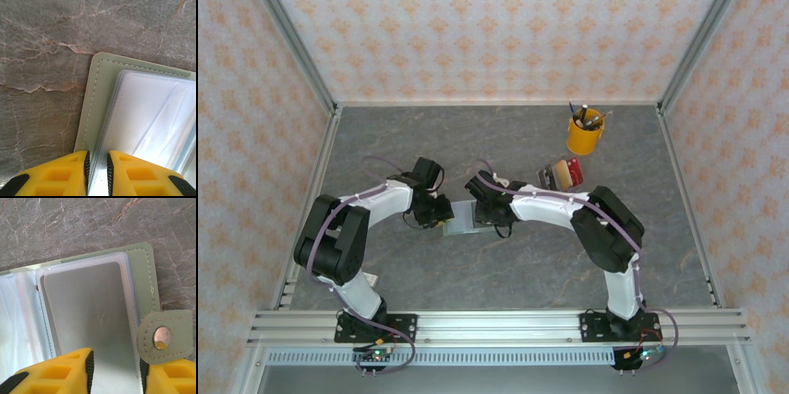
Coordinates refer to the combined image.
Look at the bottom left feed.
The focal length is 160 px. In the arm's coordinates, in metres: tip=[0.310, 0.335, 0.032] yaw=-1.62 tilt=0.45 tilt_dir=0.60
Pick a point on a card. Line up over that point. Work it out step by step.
Card: pixel (90, 312)
Spot straight below the gripper: (119, 350)
Offset right in the picture ≈ -0.019 m
Offset up in the picture ≈ 0.023 m
Picture right, in the arm's axes = (cos(yaw), sin(yaw)) = (cos(-1.62), sin(-1.62)) = (-0.049, -0.999)
Picture up, in the arm's axes = (-sin(yaw), cos(yaw)) = (0.999, -0.049)
Move = offset right × picture right + offset up × picture up = -0.019 × (-0.049, -0.999) + 0.023 × (0.999, -0.049) = (0.024, 0.018) m
Goal = tip + move = (0.310, 0.335) + (0.024, 0.018) = (0.334, 0.353) m
Length of the move = √(0.024² + 0.018²) = 0.030 m
Lined up before the move (within 0.02 m)? 0.030 ≥ 0.02, so no
